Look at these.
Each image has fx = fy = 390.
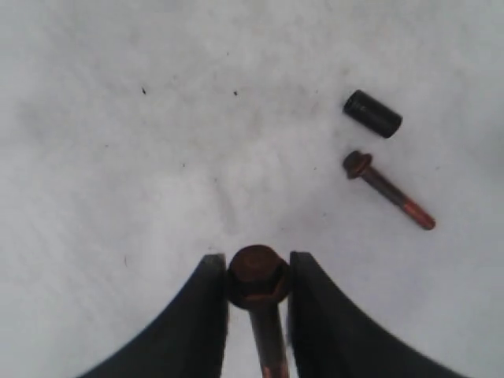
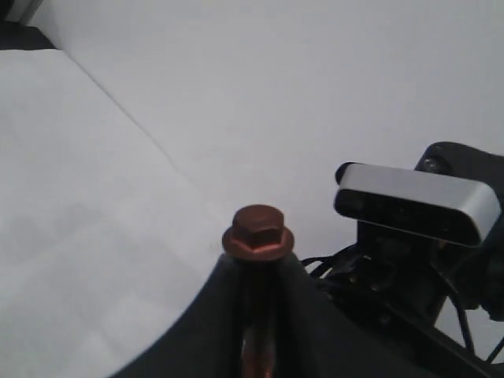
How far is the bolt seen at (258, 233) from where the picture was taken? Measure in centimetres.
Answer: 9.9 cm.
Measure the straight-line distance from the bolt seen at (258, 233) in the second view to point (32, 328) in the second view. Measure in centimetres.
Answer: 37.4 cm.
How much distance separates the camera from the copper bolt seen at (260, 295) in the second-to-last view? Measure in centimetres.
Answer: 10.6 cm.
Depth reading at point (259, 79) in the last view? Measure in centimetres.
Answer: 63.1 cm.
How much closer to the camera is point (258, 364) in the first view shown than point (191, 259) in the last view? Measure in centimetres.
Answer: 38.3 cm.
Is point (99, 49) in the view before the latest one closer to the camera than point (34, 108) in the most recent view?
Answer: Yep.
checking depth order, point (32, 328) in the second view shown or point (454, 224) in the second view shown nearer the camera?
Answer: Point (454, 224) in the second view shown.
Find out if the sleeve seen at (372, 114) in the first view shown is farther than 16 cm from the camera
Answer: Yep.
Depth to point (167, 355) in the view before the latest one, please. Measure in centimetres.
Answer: 6.7 cm.
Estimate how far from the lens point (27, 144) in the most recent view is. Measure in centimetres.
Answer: 51.8 cm.
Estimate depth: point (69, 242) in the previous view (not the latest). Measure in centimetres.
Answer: 20.7 cm.
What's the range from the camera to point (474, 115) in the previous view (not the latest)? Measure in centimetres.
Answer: 23.5 cm.
